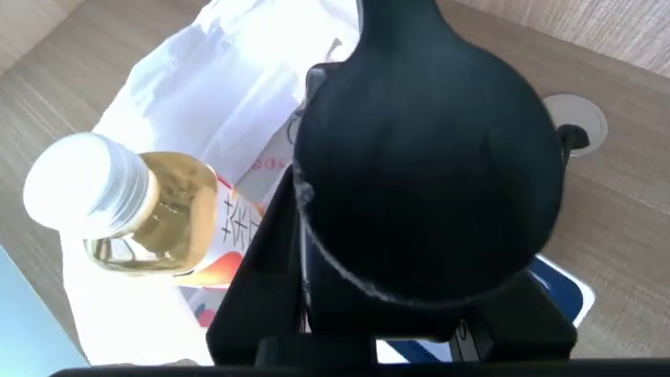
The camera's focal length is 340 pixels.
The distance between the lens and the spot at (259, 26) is 28.6 cm.
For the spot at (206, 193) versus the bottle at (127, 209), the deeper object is the spot at (206, 193).
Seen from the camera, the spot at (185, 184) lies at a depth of 16.8 cm.
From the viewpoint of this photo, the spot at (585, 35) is 27.8 cm away.
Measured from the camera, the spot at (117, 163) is 13.7 cm away.
